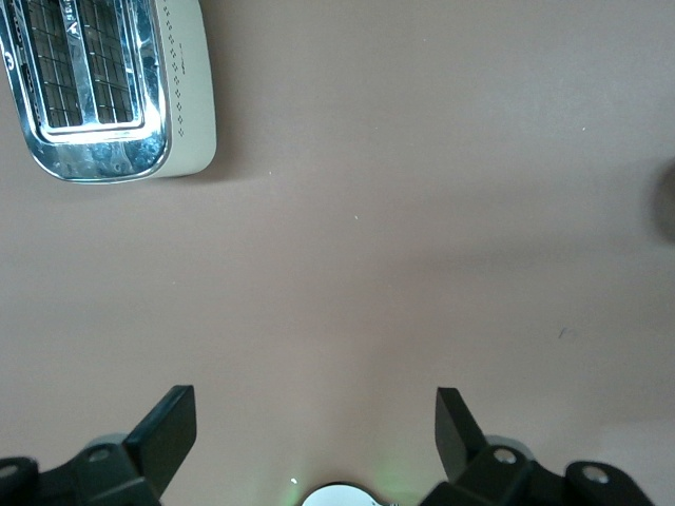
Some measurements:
### Can you tell if the surface at column 363, row 221 is more than 1.2 m away from the camera?
a. Yes
b. No
b

### I'm trying to tell which is farther from the camera, the surface at column 93, row 404 or the surface at column 288, row 130.
a. the surface at column 288, row 130
b. the surface at column 93, row 404
b

### What's the distance to the surface at column 196, row 248 from the camera position?
a. 1.699 m
b. 1.022 m
c. 0.615 m
d. 2.824 m
c

### What's the range from the camera to the surface at column 598, row 172?
a. 0.579 m
b. 1.133 m
a

### From where this photo was taken, how far away is the surface at column 586, row 166?
a. 0.577 m
b. 1.837 m
c. 3.278 m
d. 1.029 m
a

### How far is the surface at column 101, row 202 from where the picture was taken?
a. 0.601 m
b. 0.932 m
a

### I want to know how far the surface at column 586, row 166 is from the surface at column 101, row 202.
a. 0.293 m
b. 0.706 m
c. 0.455 m
b

